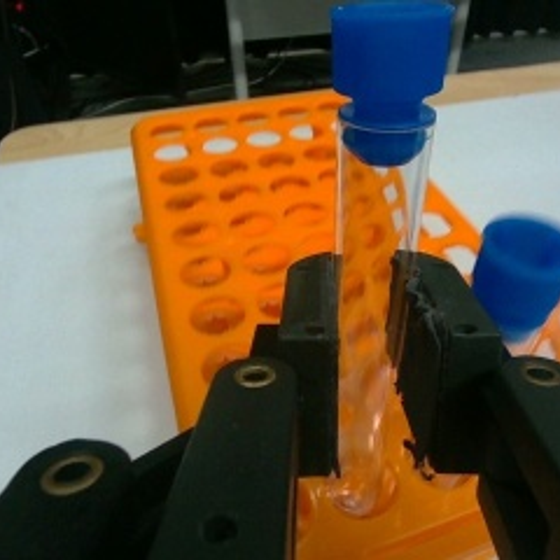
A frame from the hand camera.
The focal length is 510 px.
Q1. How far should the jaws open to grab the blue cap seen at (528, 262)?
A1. 0.015 m

